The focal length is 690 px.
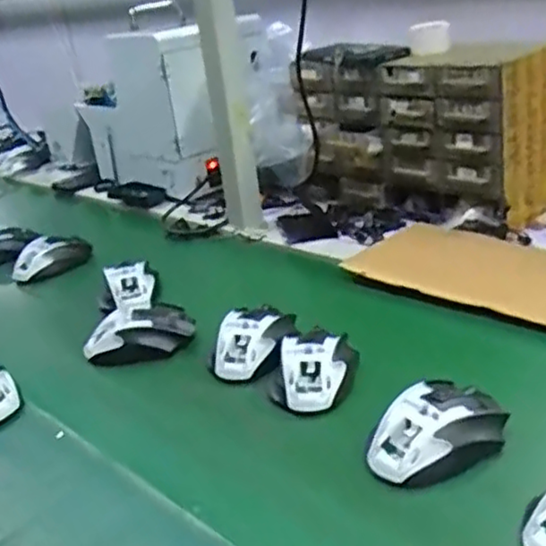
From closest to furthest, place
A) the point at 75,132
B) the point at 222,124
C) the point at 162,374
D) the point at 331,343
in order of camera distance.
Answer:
1. the point at 331,343
2. the point at 162,374
3. the point at 222,124
4. the point at 75,132

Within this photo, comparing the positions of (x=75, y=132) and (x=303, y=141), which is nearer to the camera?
(x=303, y=141)

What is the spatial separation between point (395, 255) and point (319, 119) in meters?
0.260

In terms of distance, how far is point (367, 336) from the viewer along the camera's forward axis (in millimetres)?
730

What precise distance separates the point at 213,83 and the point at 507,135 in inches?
15.86

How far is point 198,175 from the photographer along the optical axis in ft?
3.814

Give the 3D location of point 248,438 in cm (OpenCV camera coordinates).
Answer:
(-2.3, 15.2, 63.6)

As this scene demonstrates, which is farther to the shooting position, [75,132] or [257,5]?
[75,132]

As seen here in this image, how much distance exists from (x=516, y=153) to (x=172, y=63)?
53.2 cm

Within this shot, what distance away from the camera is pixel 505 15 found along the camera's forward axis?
0.945m

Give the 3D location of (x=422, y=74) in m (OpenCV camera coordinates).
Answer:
(0.184, -0.244, 0.843)

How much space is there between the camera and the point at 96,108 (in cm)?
131.8

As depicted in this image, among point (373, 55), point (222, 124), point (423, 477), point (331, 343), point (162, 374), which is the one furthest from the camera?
point (222, 124)

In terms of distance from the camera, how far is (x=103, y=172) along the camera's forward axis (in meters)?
1.340

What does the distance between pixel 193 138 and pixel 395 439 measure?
0.737 m

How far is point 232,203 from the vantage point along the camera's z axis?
40.46 inches

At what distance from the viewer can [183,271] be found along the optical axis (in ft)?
3.451

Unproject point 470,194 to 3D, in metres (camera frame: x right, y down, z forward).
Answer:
(0.253, -0.100, 0.880)

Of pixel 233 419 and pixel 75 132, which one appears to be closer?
pixel 233 419

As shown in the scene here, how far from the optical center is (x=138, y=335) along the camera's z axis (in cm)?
72.5

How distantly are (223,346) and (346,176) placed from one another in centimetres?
43.7

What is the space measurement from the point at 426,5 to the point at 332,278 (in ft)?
1.399

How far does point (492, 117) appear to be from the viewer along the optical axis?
80.6cm
